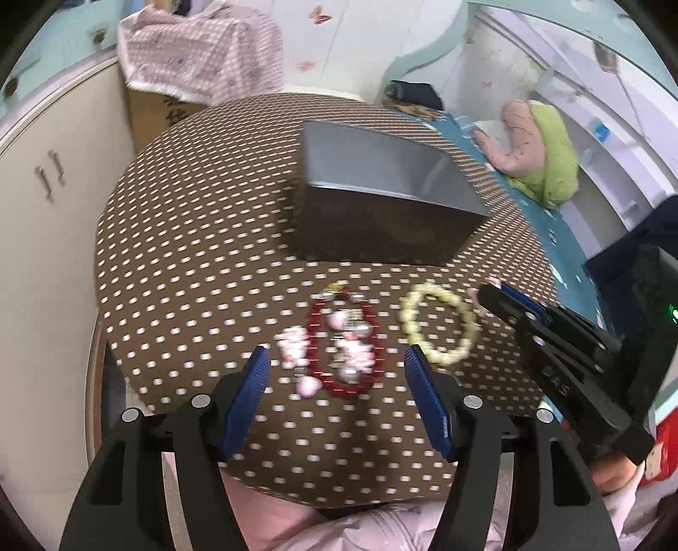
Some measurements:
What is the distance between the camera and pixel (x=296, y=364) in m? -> approximately 0.15 m
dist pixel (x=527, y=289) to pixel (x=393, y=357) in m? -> approximately 0.21 m
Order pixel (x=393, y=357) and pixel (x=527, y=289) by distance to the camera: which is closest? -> pixel (x=393, y=357)
